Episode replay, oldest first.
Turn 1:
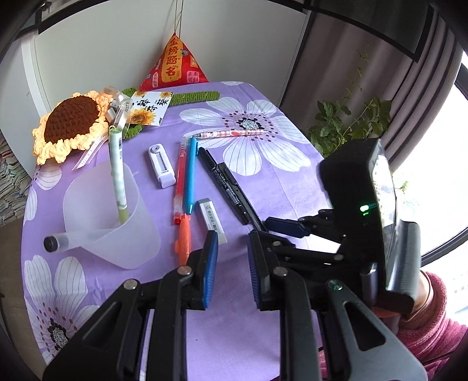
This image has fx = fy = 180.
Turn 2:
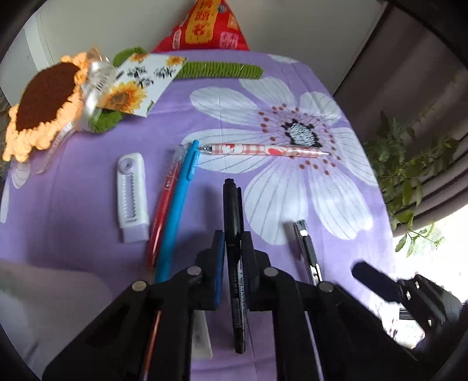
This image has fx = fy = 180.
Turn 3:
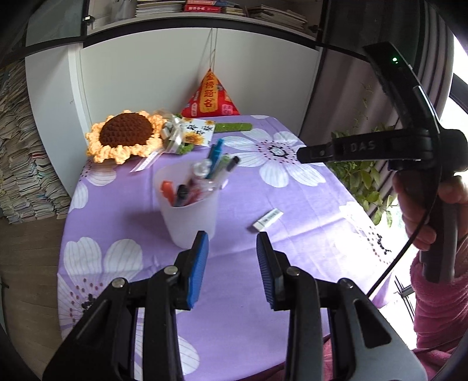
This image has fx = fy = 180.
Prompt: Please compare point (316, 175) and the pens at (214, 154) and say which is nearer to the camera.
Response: pens at (214, 154)

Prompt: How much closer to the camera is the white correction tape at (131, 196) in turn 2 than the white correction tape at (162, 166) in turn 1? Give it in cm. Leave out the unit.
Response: 10.6

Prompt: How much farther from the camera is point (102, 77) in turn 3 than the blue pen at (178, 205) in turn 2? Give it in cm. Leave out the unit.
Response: 28.2

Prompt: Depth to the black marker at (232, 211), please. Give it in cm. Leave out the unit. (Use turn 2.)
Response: 12.7

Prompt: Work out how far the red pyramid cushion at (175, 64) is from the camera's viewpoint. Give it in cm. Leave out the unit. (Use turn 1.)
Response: 39.3

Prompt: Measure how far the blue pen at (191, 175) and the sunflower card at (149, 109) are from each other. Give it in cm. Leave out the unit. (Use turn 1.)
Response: 17.2

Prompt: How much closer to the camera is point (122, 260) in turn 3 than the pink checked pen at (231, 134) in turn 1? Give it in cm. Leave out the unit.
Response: 9.9

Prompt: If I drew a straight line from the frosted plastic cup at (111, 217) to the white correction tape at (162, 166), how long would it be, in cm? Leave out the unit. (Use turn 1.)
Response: 10.1

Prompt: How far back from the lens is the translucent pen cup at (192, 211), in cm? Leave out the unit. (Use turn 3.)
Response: 17.7

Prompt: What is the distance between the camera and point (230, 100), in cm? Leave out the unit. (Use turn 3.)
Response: 57.0

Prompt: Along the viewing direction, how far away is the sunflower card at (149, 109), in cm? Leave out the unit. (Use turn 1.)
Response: 28.2

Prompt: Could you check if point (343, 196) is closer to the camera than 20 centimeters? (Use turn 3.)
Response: no

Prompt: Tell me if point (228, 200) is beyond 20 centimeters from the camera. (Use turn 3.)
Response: yes

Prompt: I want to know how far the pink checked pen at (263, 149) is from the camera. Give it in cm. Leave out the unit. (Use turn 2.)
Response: 16.8

